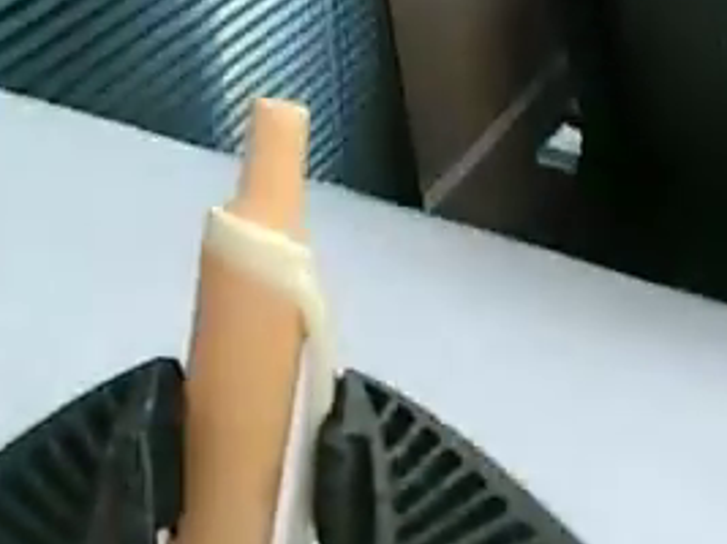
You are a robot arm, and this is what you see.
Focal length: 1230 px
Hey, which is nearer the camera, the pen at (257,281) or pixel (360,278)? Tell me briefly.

That's the pen at (257,281).

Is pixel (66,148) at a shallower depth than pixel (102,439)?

nope

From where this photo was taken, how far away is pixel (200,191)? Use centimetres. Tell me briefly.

56.5cm.

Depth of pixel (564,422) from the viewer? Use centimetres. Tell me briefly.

It's about 45.3cm away.

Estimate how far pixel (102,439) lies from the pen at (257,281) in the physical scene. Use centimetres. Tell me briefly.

2.4cm or so.

